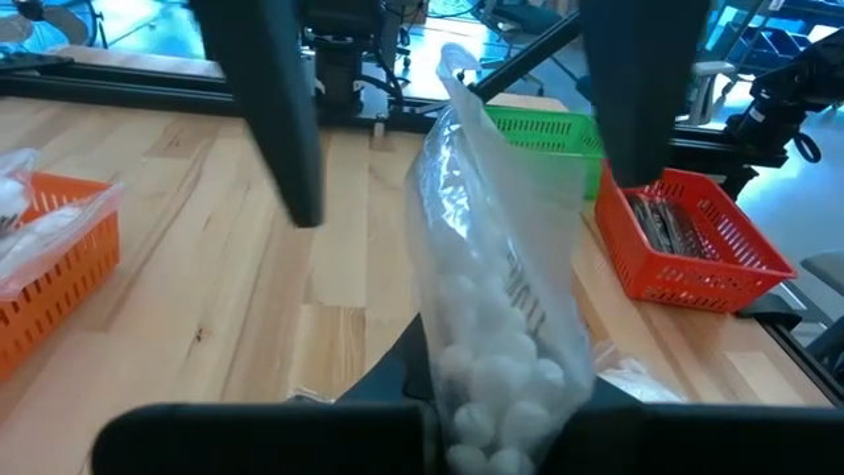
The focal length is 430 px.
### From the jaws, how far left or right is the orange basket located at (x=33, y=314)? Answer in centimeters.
23.0 to the left

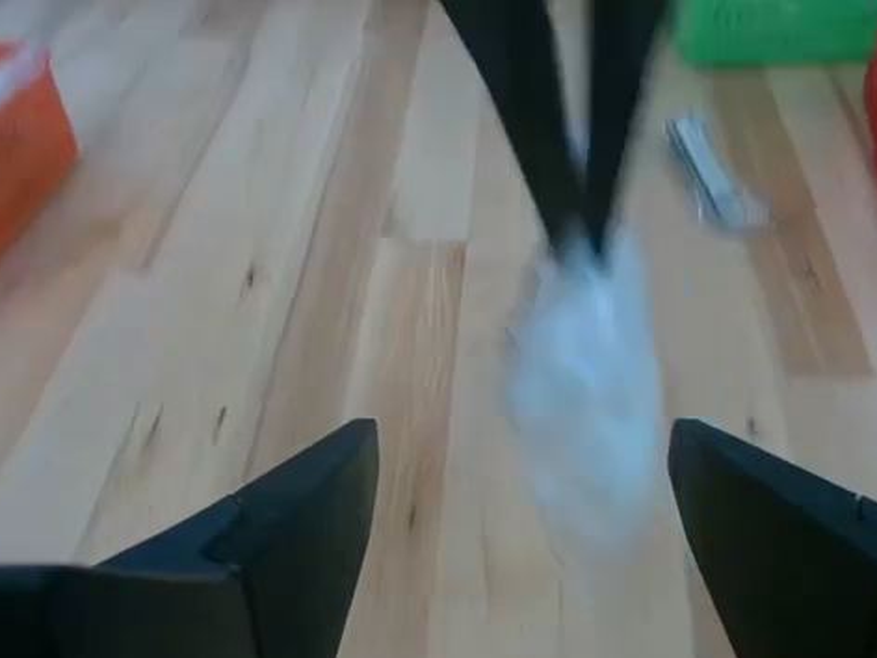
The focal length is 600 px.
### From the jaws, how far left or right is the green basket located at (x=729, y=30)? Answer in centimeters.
14.1 to the right

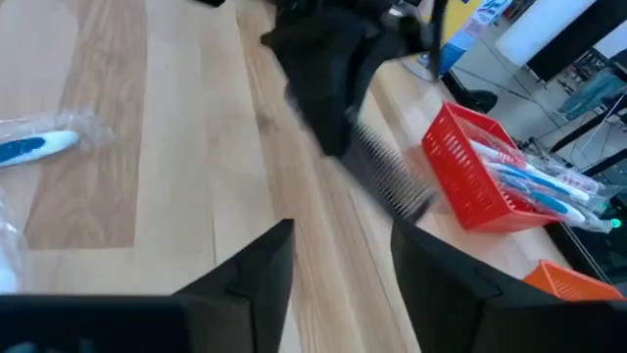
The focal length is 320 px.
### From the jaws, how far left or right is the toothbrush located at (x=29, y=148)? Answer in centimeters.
15.7 to the left

